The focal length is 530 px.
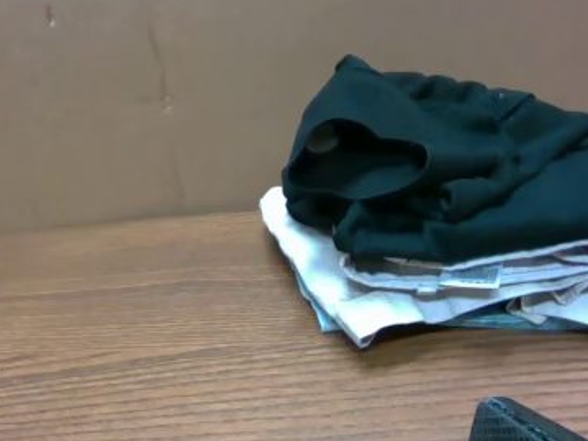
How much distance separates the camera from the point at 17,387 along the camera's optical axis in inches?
14.59

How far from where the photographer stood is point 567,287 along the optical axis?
1.243ft

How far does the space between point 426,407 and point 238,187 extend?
358 millimetres

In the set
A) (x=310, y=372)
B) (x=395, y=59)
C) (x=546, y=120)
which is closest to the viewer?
(x=310, y=372)

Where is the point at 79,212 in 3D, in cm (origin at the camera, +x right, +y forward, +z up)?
(-26.5, 62.8, 1.0)

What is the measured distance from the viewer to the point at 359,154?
38.6cm

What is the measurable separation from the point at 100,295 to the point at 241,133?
23.9cm

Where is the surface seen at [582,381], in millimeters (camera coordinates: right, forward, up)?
(180, 359, -102)

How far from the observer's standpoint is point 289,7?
21.32 inches

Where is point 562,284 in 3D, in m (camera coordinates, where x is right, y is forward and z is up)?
(0.173, 0.371, -0.042)

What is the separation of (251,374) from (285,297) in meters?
0.099

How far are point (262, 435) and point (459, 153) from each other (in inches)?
8.69

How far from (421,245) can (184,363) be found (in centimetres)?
19.0

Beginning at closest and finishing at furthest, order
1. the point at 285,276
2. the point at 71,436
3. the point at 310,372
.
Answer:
the point at 71,436 → the point at 310,372 → the point at 285,276

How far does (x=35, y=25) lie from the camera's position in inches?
20.53

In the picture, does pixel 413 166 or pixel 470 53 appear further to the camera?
pixel 470 53

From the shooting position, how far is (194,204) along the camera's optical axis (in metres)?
0.635

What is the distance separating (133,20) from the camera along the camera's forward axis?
1.740ft

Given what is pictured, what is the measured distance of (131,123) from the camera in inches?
22.85

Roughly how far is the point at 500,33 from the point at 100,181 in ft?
1.516

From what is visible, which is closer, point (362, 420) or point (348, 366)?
point (362, 420)

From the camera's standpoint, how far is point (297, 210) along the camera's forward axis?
17.33 inches

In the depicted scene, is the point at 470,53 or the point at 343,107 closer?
the point at 343,107
